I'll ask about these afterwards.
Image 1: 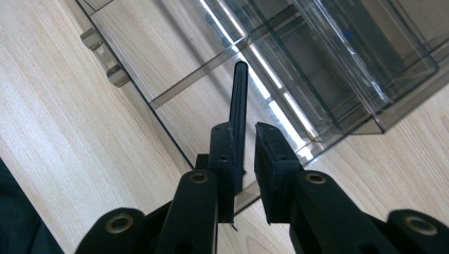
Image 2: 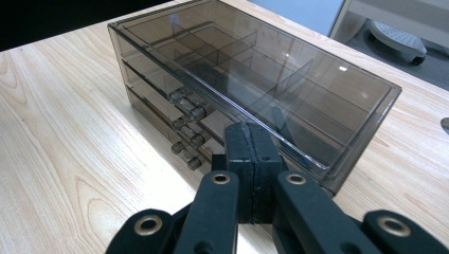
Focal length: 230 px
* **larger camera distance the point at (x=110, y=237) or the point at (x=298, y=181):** The point at (x=110, y=237)
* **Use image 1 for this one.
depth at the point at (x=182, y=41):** 21.2 cm
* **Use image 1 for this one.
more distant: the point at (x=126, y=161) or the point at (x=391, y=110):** The point at (x=126, y=161)
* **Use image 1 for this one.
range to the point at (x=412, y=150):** 22.0 cm
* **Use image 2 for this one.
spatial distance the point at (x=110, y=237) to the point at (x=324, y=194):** 19.5 cm
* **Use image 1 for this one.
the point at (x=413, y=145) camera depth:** 22.1 cm
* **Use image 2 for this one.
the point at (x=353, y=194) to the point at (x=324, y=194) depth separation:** 17.1 cm
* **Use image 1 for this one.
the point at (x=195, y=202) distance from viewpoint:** 6.0 cm
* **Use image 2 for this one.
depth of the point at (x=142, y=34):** 23.5 cm
